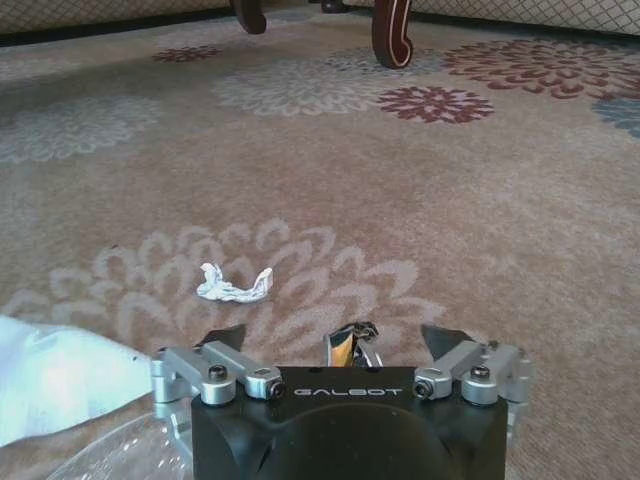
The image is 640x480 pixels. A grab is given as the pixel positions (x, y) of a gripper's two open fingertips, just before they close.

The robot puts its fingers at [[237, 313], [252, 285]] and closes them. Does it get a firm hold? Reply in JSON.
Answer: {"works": true}

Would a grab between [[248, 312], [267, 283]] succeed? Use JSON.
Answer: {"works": true}

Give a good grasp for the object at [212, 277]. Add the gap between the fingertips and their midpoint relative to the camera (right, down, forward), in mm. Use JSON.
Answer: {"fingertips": [[245, 321], [274, 276]], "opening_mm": 57, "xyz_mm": [-47, 48, 342]}

